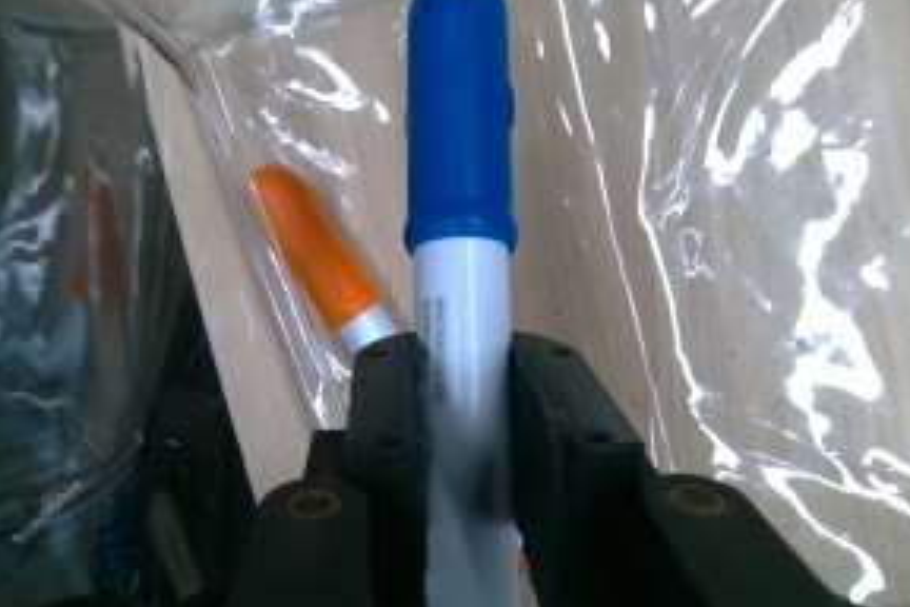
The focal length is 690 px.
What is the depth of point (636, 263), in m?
0.19
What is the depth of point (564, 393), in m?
0.09
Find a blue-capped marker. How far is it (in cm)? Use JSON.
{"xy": [462, 105], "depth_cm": 12.3}
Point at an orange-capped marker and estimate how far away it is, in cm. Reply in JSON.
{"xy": [327, 270], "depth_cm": 18.6}
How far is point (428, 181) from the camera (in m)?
0.12
